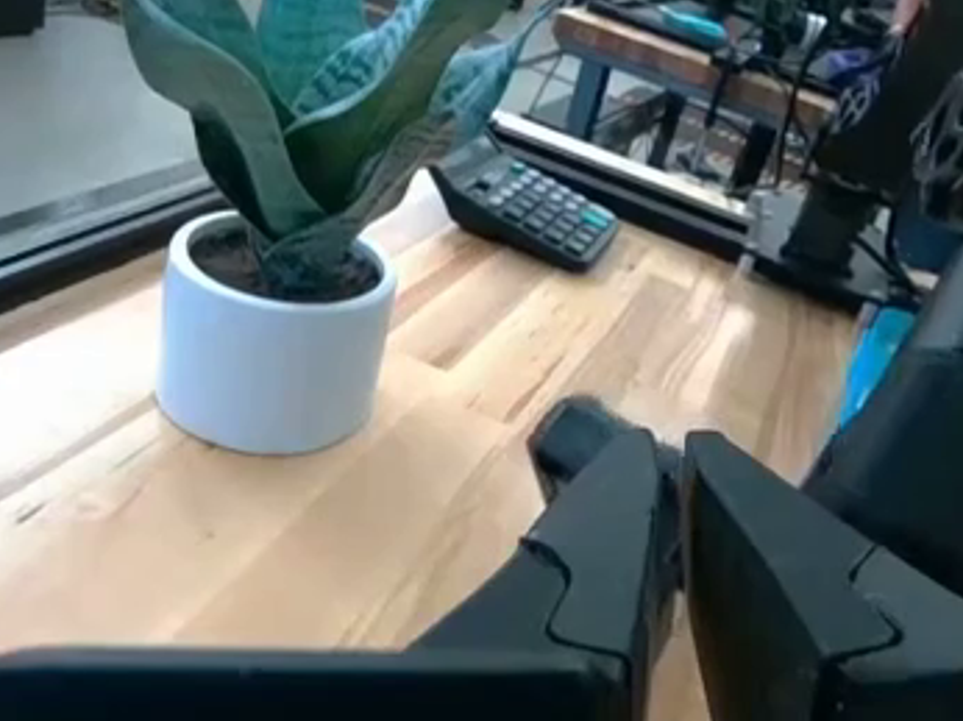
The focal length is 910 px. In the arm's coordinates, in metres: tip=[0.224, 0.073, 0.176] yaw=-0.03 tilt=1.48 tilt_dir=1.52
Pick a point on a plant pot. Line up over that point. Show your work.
Plant pot: at (271, 363)
Going straight down, the gripper lands: below the image
Offset right in the image ~ -0.112 m
Offset up in the image ~ 0.238 m
Image right, in the arm's axes = (cos(yaw), sin(yaw)) = (cos(-0.03), sin(-0.03)) = (1.000, -0.030)
Image up, in the arm's axes = (-sin(yaw), cos(yaw)) = (0.030, 1.000)
Move = offset right * image right + offset up * image up = -0.112 * (1.000, -0.030) + 0.238 * (0.030, 1.000) = (-0.105, 0.241) m
Goal = tip + move = (0.224, 0.073) + (-0.105, 0.241) = (0.119, 0.314) m
Length of the move = sqrt((-0.105)**2 + 0.241**2) = 0.263 m
Lined up to begin with (within 0.02 m)? 0.263 >= 0.02, so no
